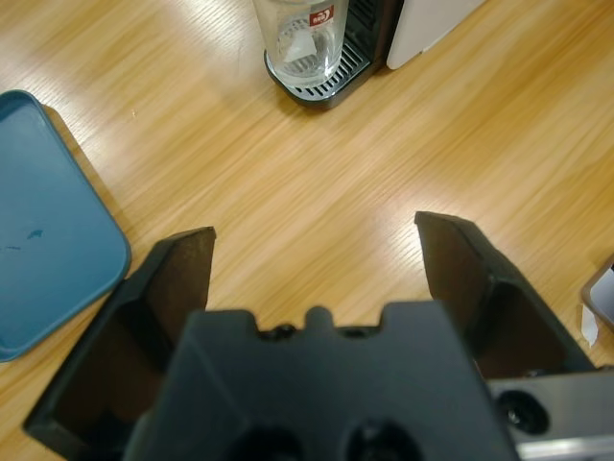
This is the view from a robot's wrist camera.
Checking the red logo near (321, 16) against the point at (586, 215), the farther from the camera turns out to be the point at (586, 215).
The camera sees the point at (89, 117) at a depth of 11.2 inches.
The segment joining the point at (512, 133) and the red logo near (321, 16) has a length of 8.5 inches.
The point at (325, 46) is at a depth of 8.6 inches.
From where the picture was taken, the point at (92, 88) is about 11.3 inches away.
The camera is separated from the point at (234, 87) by 11.3 inches.
